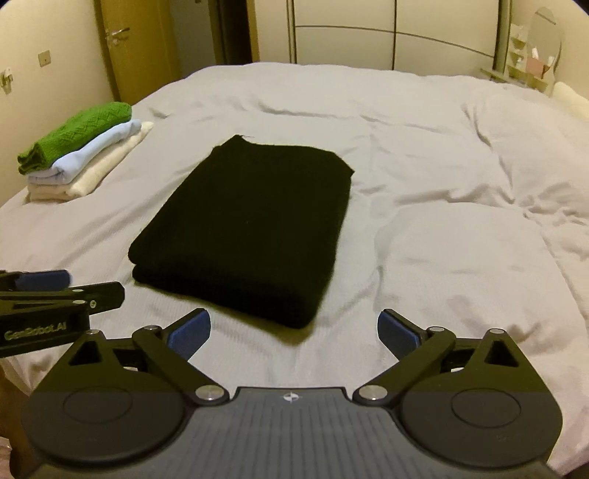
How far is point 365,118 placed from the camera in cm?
61.8

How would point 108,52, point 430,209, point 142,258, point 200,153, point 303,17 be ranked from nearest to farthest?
1. point 142,258
2. point 430,209
3. point 200,153
4. point 108,52
5. point 303,17

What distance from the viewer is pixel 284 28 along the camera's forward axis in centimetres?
160.7

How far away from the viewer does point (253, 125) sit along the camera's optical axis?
22.58 inches

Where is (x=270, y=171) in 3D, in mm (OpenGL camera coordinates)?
(-31, 101, -333)

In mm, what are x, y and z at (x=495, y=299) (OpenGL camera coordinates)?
(209, -49, -228)

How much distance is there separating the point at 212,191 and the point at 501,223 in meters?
0.421

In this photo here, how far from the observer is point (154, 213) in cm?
36.2

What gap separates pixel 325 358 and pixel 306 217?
0.464ft

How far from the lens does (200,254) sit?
24.5 cm

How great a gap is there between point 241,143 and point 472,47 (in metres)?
2.240

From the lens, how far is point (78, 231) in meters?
0.329

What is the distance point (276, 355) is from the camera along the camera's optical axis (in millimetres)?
220

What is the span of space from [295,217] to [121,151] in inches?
20.22

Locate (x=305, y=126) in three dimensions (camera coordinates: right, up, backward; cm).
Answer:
(2.4, 28.2, -57.4)

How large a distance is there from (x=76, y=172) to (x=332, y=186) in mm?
496

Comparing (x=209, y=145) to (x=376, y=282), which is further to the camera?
(x=209, y=145)

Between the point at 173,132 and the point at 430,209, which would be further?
the point at 173,132

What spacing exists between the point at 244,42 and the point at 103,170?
325.2cm

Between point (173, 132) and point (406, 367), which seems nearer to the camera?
point (406, 367)

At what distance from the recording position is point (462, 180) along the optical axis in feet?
1.378

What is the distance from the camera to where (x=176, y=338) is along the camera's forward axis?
0.097m

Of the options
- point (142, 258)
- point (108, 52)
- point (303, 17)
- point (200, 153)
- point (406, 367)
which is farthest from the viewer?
point (303, 17)
